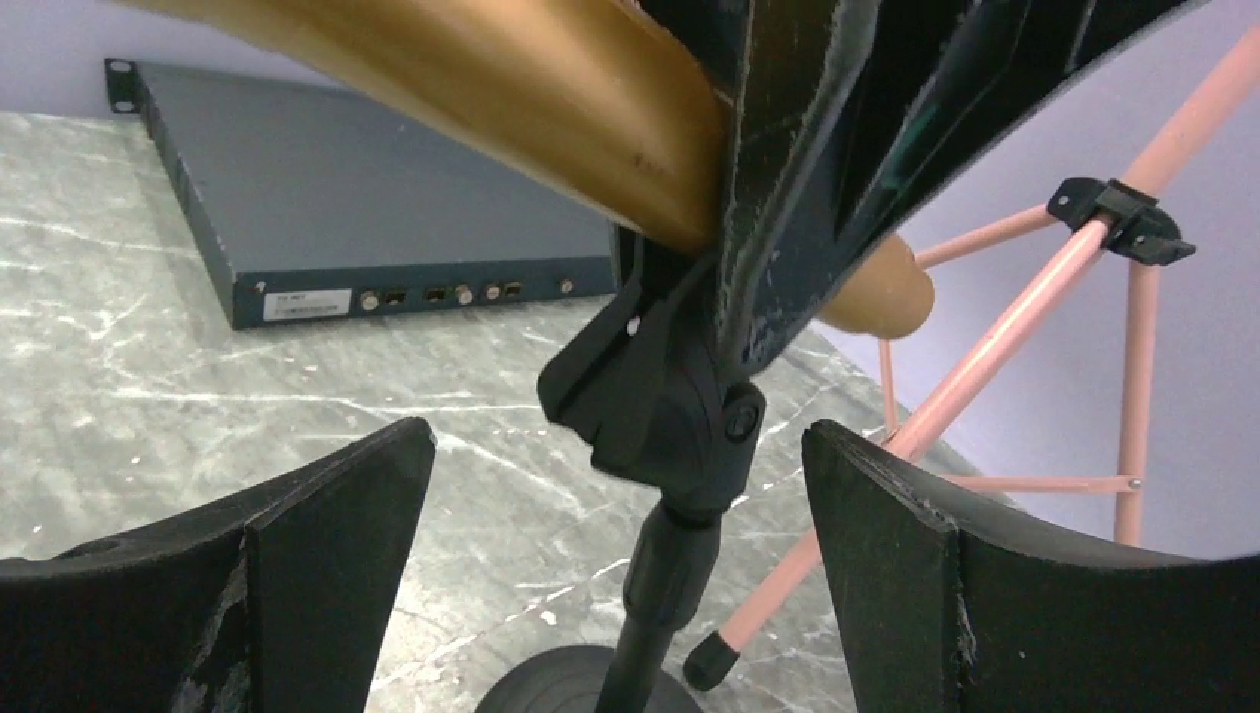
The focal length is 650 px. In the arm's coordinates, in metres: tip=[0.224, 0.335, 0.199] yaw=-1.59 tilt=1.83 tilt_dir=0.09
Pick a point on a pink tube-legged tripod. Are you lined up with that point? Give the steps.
Pink tube-legged tripod: pixel (1205, 112)
Where the gripper would land, going straight down: (616, 434)
Gap right in the picture ≈ 0.249 m
Gap up in the picture ≈ 0.208 m
Picture right, in the arm's axes = (cos(yaw), sin(yaw)) = (cos(-1.59), sin(-1.59)) = (-0.019, -1.000)
Picture up, in the arm's axes = (-sin(yaw), cos(yaw)) = (1.000, -0.019)
Move = gap right * picture right + gap up * picture up = 0.249 * (-0.019, -1.000) + 0.208 * (1.000, -0.019) = (0.203, -0.253) m
New position = tip + move = (0.224, 0.335) + (0.203, -0.253) = (0.427, 0.082) m
Distance to move = sqrt(0.203^2 + (-0.253)^2) = 0.324 m
Lined up (within 0.02 m)? 0.324 >= 0.02, so no
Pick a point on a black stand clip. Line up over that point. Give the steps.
Black stand clip: pixel (1143, 238)
Where the gripper would land, going straight down: (616, 434)
Gap right in the picture ≈ 0.253 m
Gap up in the picture ≈ 0.190 m
Picture right, in the arm's axes = (cos(yaw), sin(yaw)) = (cos(-1.59), sin(-1.59)) = (-0.019, -1.000)
Picture up, in the arm's axes = (-sin(yaw), cos(yaw)) = (1.000, -0.019)
Move = gap right * picture right + gap up * picture up = 0.253 * (-0.019, -1.000) + 0.190 * (1.000, -0.019) = (0.185, -0.257) m
New position = tip + move = (0.224, 0.335) + (0.185, -0.257) = (0.409, 0.078) m
Distance to move = sqrt(0.185^2 + (-0.257)^2) = 0.317 m
Already lined up (within 0.02 m)? 0.317 >= 0.02, so no
